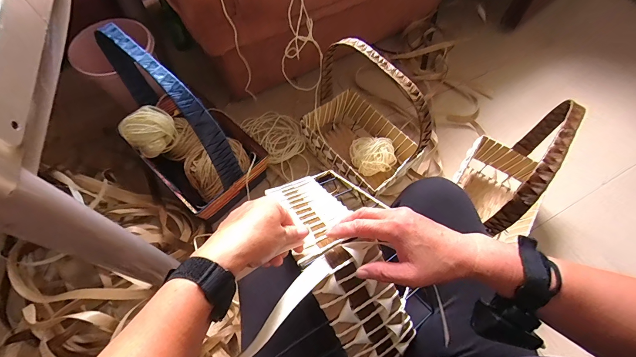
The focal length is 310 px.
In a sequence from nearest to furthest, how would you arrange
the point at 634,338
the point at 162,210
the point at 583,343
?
1. the point at 634,338
2. the point at 583,343
3. the point at 162,210

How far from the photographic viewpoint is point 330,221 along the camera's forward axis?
1.453 feet

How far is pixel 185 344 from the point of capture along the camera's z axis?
22.7 centimetres

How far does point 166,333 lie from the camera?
219 millimetres

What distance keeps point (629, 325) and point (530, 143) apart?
0.797 meters

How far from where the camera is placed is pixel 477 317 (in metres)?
0.325

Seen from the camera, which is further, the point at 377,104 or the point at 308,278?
the point at 377,104

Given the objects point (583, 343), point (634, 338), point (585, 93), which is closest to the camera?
point (634, 338)

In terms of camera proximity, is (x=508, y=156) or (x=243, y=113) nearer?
(x=508, y=156)

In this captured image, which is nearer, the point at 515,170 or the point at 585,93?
the point at 515,170

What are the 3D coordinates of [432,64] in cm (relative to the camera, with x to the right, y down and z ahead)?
(52.4, -52.0, 139.3)

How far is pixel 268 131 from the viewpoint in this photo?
3.679 ft

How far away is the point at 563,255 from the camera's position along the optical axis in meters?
1.107

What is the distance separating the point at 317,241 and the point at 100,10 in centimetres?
132.2

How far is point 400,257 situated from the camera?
32.9 centimetres

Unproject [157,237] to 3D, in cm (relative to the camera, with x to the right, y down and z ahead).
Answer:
(-44.4, 16.3, 84.6)

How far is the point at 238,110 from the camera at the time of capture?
48.46 inches

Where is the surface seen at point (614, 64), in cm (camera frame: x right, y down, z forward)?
(89.6, -34.5, 92.1)

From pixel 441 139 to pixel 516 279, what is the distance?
0.916 m

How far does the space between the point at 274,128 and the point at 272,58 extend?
24.7 centimetres

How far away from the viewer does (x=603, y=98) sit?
119.5 cm

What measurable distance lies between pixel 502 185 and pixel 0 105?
1281mm

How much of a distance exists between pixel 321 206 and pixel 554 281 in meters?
0.310
